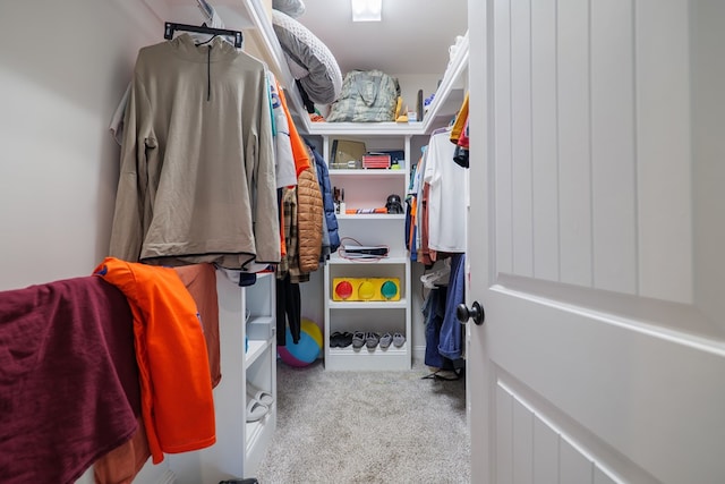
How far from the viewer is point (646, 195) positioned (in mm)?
374

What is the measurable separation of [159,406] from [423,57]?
2.63 m

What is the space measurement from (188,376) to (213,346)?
0.27 m

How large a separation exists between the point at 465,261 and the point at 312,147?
3.99 feet

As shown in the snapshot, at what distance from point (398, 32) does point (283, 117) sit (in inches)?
57.4

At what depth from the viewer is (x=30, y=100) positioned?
2.24ft

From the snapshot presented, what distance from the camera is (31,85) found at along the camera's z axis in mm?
685

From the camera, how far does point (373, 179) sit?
8.34 ft

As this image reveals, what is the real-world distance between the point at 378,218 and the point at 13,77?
1880 mm

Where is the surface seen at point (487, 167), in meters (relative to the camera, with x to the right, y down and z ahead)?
(0.33, -0.19, 0.74)

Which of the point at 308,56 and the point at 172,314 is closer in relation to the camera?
the point at 172,314

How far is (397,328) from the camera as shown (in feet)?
8.21

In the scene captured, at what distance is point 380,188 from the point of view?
2.55m

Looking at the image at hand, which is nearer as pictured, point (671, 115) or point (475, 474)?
point (671, 115)

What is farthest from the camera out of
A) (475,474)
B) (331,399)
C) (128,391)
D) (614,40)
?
(331,399)

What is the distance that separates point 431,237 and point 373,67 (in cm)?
160

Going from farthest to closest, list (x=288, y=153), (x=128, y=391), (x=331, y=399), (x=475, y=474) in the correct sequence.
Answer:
1. (x=331, y=399)
2. (x=288, y=153)
3. (x=475, y=474)
4. (x=128, y=391)

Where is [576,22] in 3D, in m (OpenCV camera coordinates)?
(0.35, -0.36, 0.47)

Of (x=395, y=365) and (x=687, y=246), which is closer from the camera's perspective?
(x=687, y=246)

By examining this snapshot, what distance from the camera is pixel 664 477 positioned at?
354 millimetres

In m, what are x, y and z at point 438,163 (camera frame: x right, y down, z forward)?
(0.47, -0.48, 1.76)

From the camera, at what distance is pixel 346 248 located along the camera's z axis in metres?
2.31

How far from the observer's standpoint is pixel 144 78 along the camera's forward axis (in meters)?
0.90
